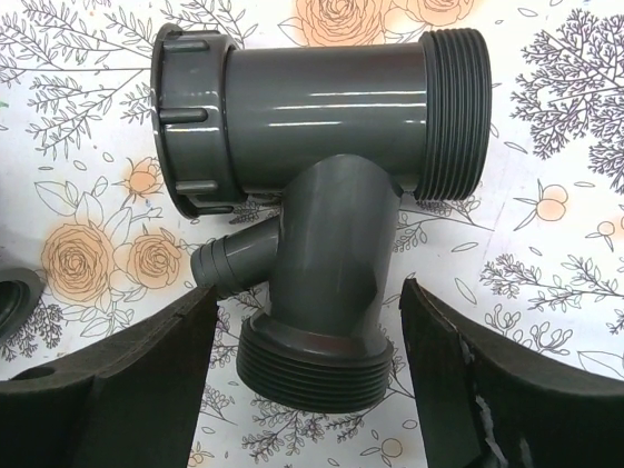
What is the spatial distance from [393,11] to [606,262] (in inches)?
5.31

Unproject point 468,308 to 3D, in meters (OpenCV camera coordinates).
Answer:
(0.066, 0.032, 0.184)

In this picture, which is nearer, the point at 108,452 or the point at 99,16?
the point at 108,452

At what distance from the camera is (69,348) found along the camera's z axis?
0.711 ft

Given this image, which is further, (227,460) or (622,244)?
(227,460)

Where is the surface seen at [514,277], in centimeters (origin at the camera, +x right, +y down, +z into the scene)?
(8.4, 1.8, 18.0)

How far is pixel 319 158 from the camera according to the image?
141mm

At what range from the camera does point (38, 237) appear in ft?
0.708

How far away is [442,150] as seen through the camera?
13.5 cm

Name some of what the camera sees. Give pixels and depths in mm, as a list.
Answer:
- dark grey T-shaped fitting (324, 112): 136 mm

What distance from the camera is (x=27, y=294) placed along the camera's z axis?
0.207 meters

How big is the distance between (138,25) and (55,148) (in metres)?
0.072

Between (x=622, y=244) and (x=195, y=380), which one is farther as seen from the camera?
(x=622, y=244)

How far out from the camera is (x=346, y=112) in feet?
0.444

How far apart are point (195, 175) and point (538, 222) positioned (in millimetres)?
136

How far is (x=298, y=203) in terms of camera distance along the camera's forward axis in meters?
0.146

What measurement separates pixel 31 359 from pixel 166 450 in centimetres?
16.4

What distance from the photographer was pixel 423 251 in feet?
0.609
